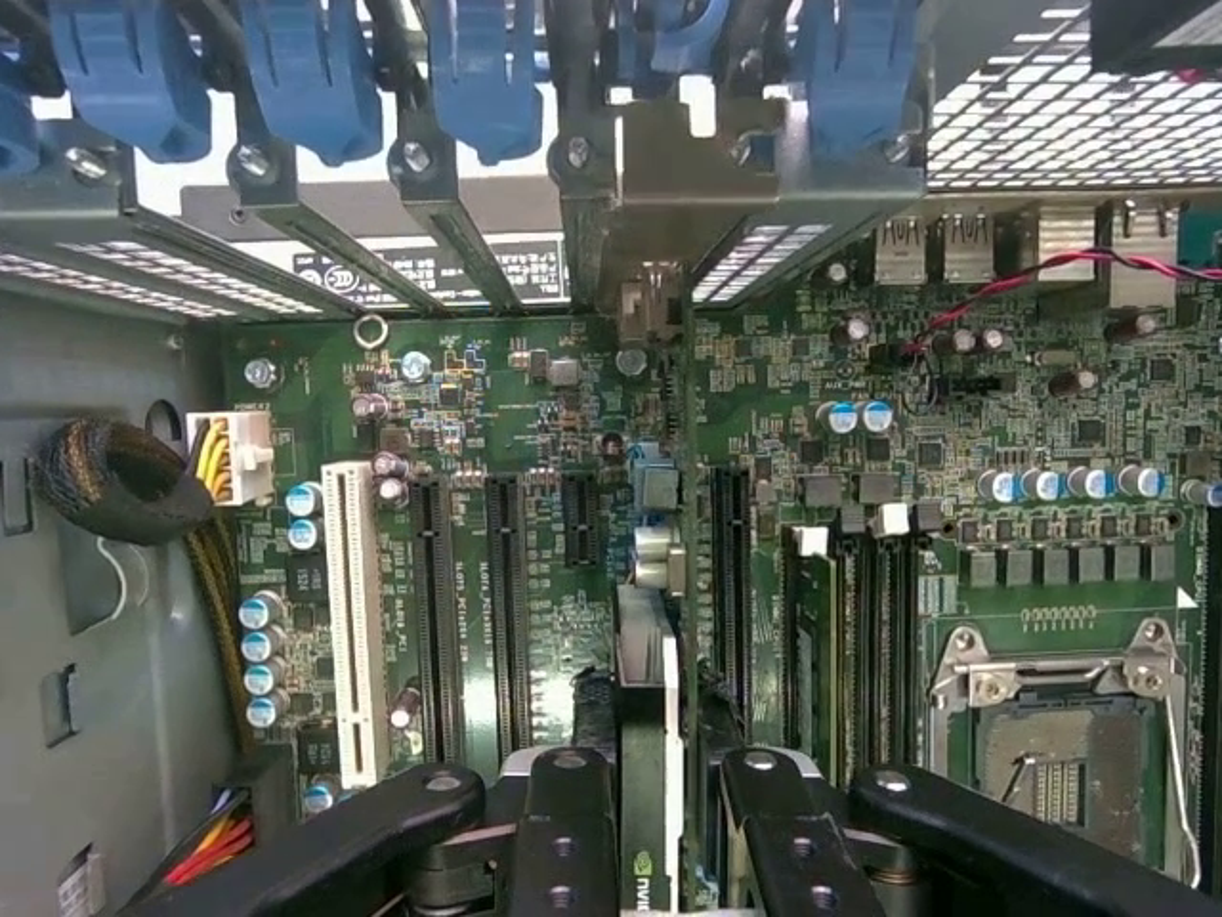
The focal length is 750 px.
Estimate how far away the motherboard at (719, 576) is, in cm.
21.3
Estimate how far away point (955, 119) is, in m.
0.13
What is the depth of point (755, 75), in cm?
9.3
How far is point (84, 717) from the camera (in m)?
0.15
